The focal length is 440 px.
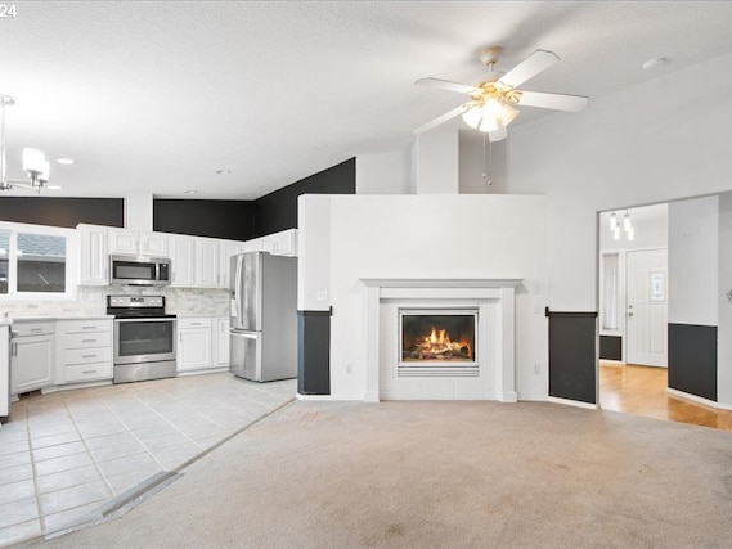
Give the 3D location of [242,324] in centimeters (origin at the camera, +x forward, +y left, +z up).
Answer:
(596, 167, -68)

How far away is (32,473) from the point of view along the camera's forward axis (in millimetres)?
2789

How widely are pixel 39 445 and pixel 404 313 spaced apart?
3.28 m

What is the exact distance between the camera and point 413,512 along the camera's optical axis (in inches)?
86.0

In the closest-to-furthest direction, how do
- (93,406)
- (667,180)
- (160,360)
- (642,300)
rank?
1. (667,180)
2. (93,406)
3. (160,360)
4. (642,300)

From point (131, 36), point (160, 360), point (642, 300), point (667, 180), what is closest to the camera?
point (131, 36)

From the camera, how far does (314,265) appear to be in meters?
4.77

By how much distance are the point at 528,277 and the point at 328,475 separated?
3.00m

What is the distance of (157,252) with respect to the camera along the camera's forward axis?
6.39 metres

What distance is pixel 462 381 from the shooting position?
4.58m

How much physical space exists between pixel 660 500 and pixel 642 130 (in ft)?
10.3

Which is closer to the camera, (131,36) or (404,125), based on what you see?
(131,36)

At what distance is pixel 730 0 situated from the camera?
270cm

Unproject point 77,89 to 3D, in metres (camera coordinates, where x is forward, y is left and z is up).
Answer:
(3.50, 2.28, 1.46)

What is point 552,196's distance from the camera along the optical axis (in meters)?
4.60

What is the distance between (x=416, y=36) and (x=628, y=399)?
4.26 meters

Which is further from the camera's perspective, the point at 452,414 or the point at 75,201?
the point at 75,201

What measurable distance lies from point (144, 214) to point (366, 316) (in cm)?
424

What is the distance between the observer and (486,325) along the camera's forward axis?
15.1 ft

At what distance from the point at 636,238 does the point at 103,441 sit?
8153 millimetres

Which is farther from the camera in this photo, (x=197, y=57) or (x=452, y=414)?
(x=452, y=414)

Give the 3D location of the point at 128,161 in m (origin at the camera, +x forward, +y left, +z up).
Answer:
(5.22, 2.81, 1.34)

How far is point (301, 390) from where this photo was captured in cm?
470
